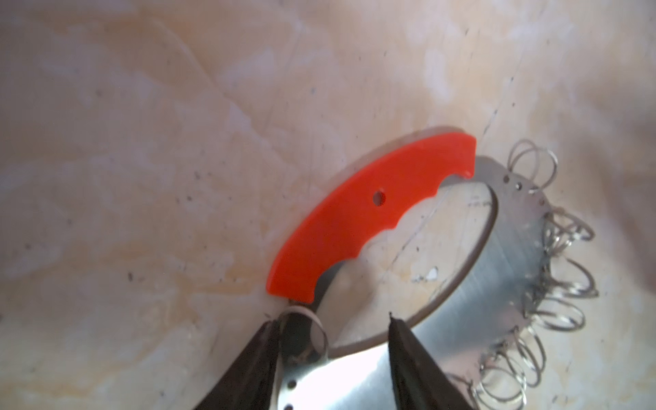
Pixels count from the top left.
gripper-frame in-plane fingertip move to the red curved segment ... 1.7 cm right; 4.0 cm up.
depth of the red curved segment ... 10.6 cm.
